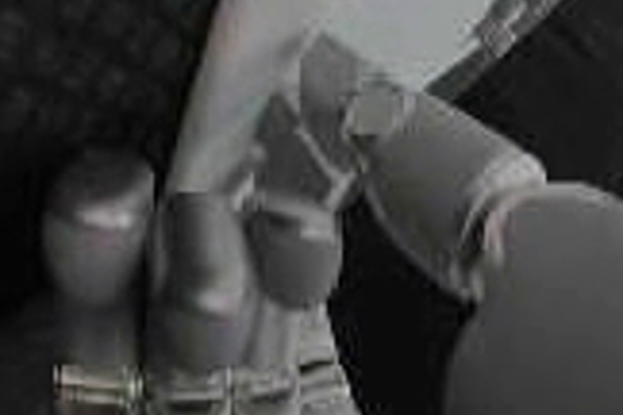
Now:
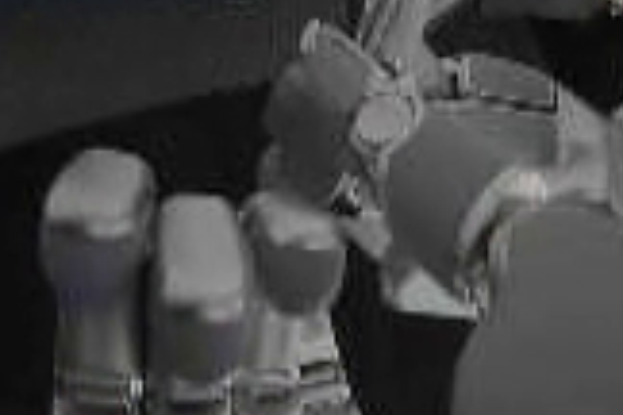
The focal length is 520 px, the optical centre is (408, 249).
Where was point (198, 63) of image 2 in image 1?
[471, 74]
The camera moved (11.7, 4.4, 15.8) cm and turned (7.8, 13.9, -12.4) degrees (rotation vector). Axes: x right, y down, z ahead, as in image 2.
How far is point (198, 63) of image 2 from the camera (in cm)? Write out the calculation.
Same point in image 1: (471, 74)
Lens distortion: too large to triangulate
Depth by eye ~ 35.8 cm
